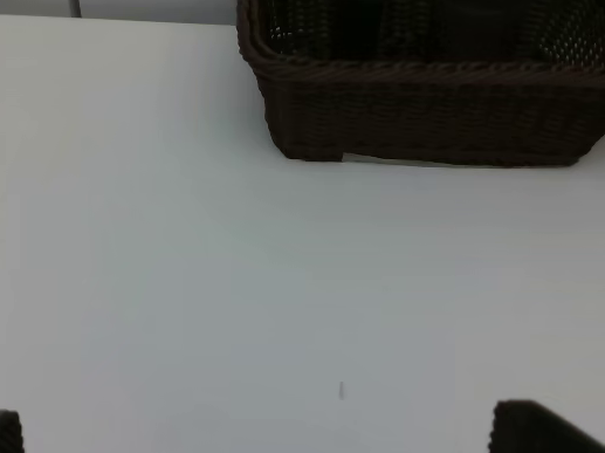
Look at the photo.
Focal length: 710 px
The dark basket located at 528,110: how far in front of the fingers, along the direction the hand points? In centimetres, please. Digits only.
37.8
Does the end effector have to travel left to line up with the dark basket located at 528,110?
No.
